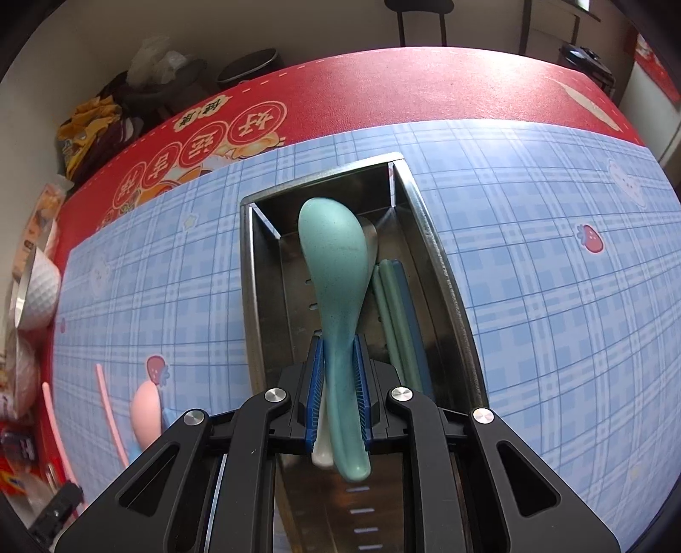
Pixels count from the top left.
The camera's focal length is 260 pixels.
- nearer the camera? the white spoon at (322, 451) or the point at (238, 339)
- Pretty sure it's the white spoon at (322, 451).
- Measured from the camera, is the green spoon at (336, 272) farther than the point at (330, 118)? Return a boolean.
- false
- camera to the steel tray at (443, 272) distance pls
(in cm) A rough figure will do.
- Around 10 centimeters.
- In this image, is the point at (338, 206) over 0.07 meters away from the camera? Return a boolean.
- true
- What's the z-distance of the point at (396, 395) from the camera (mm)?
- It's 75 millimeters away.
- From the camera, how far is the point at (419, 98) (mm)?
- The camera is 204 millimeters from the point at (419, 98).
